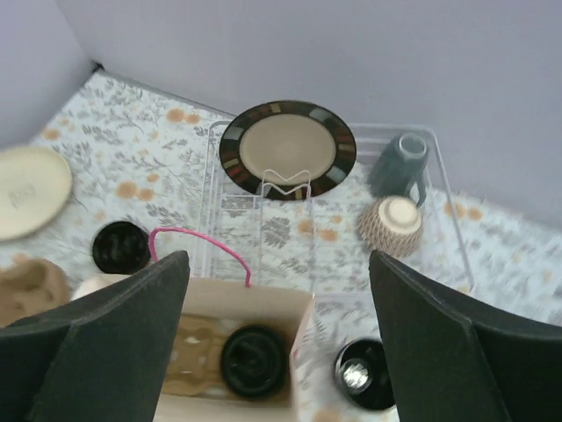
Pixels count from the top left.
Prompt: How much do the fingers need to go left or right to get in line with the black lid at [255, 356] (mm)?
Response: I'd say 32mm left.

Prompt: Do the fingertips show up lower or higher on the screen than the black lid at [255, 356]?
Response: The fingertips are higher in the picture.

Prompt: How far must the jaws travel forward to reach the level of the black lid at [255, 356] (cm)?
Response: 6.1cm from the fingertips.

